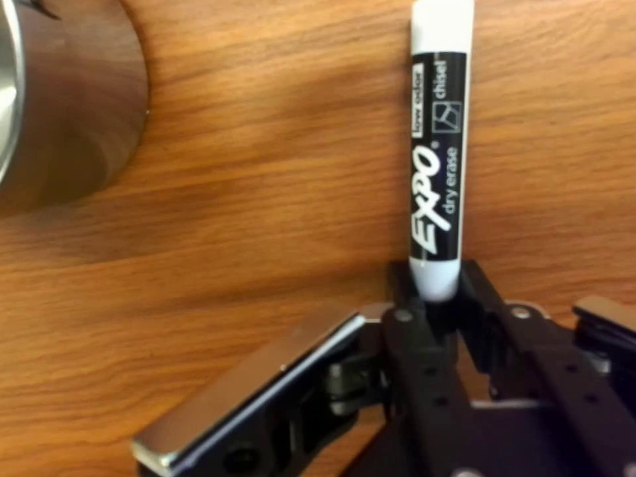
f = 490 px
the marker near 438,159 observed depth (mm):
138
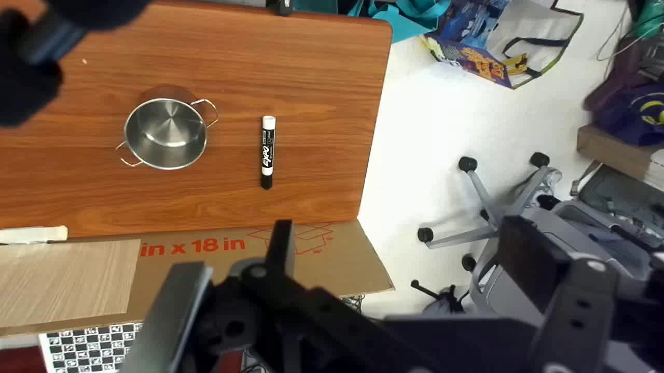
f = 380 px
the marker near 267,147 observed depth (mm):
577
